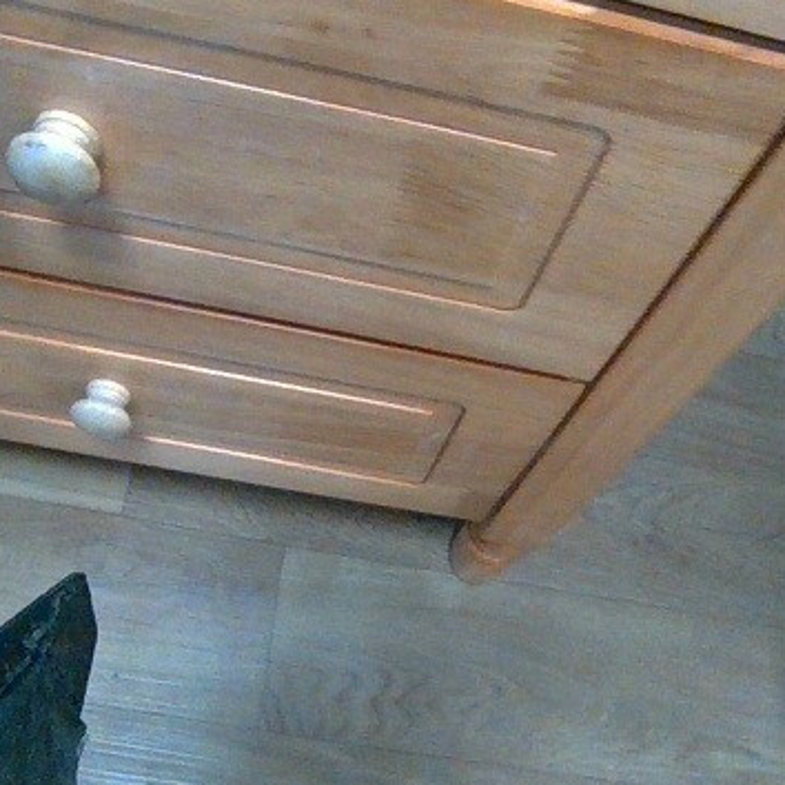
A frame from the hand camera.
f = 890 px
The arm's lateral step to align the jaws with the knob at pixel (56, 156) is 9.2 cm to the left.
The along-axis distance from the fingertips to the knob at pixel (56, 156) works out to 16.0 cm.
